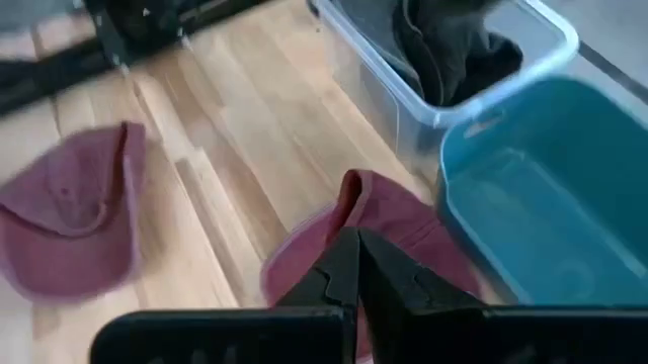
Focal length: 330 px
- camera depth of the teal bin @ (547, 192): 39 cm
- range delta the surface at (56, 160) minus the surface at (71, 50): -10 cm
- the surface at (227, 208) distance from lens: 42 cm
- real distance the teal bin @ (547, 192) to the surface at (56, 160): 63 cm
